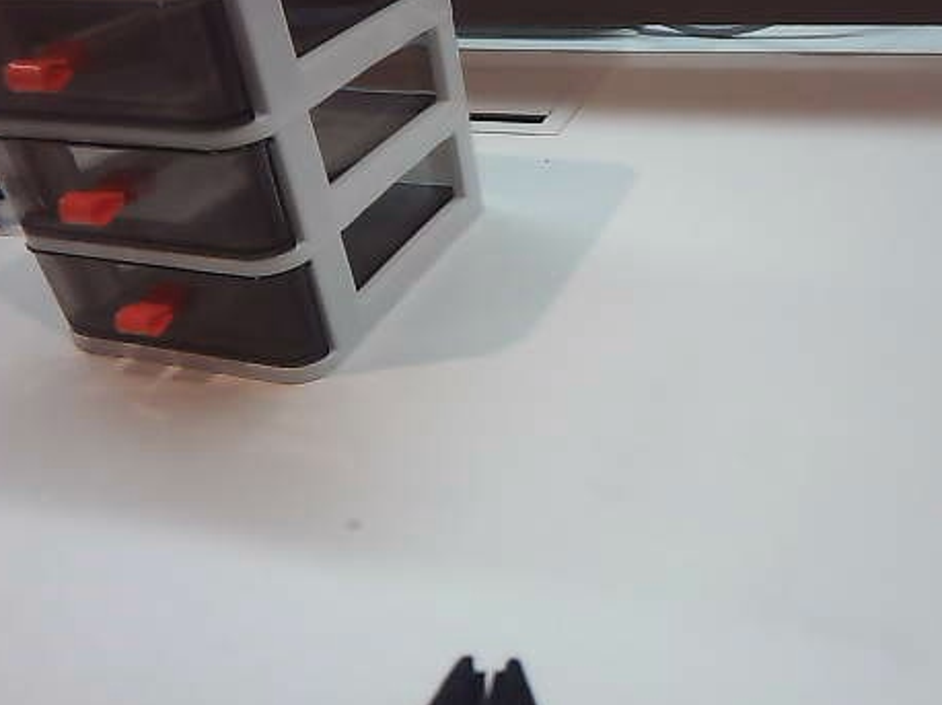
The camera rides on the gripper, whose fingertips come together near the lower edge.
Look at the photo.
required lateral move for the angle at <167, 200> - Left.
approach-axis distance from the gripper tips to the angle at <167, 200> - 24.9 cm.
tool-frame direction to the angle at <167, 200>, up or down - Down.
